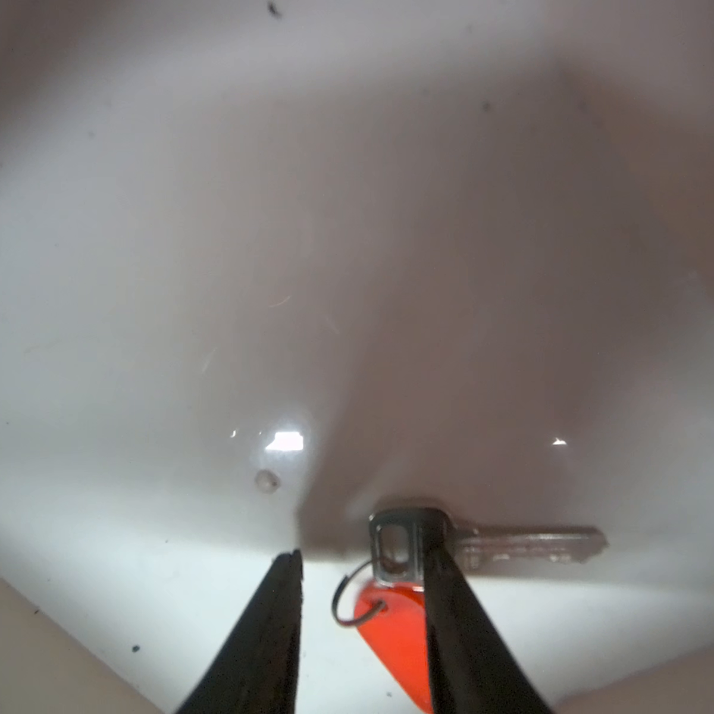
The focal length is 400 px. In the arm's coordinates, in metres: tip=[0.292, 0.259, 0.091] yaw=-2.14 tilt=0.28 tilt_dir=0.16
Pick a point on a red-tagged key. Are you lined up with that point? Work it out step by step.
Red-tagged key: at (395, 543)
Where the gripper would land: (362, 562)
Offset right in the image ~ 0.009 m
Offset up in the image ~ 0.007 m
Image right, in the arm's axes = (cos(yaw), sin(yaw)) = (cos(-2.14), sin(-2.14)) = (-0.539, -0.842)
Image up, in the arm's axes = (-sin(yaw), cos(yaw)) = (0.842, -0.539)
Move = offset right * image right + offset up * image up = 0.009 * (-0.539, -0.842) + 0.007 * (0.842, -0.539) = (0.001, -0.011) m
Target = tip + move = (0.292, 0.259) + (0.001, -0.011) = (0.293, 0.248) m
Distance to move = sqrt(0.001**2 + (-0.011)**2) = 0.011 m
Lined up (within 0.02 m)? 0.011 < 0.02, so yes
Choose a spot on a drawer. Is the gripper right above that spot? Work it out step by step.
Drawer: at (72, 346)
Where the gripper would land: (362, 562)
Offset right in the image ~ -0.067 m
Offset up in the image ~ 0.050 m
Image right, in the arm's axes = (cos(yaw), sin(yaw)) = (cos(-2.14), sin(-2.14)) = (-0.539, -0.842)
Image up, in the arm's axes = (-sin(yaw), cos(yaw)) = (0.842, -0.539)
Move = offset right * image right + offset up * image up = -0.067 * (-0.539, -0.842) + 0.050 * (0.842, -0.539) = (0.078, 0.029) m
Target = tip + move = (0.292, 0.259) + (0.078, 0.029) = (0.370, 0.288) m
Distance to move = sqrt(0.078**2 + 0.029**2) = 0.083 m
Lined up (within 0.02 m)? 0.083 >= 0.02, so no
